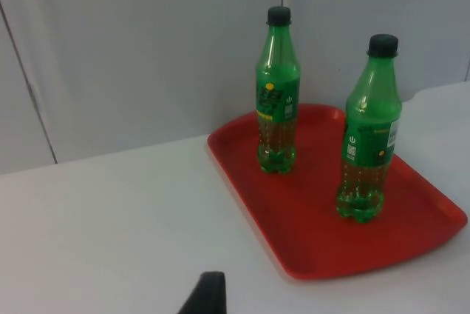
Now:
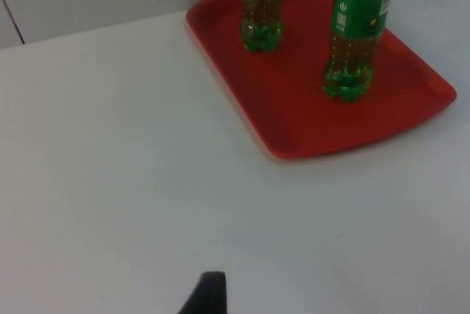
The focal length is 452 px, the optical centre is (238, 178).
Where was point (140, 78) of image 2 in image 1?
[163, 197]
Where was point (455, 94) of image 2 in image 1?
[466, 218]
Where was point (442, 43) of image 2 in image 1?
[449, 168]
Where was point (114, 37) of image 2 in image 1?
[140, 158]
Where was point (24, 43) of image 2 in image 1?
[55, 162]
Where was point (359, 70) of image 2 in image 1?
[371, 194]
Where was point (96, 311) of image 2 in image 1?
out of view
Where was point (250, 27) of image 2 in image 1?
[267, 151]
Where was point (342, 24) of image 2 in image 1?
[352, 154]
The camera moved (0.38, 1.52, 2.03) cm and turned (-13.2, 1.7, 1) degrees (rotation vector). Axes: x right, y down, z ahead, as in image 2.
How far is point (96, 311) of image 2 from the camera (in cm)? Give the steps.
Match in image 1: out of view, so can't triangulate
Estimated depth ≈ 40.7 cm
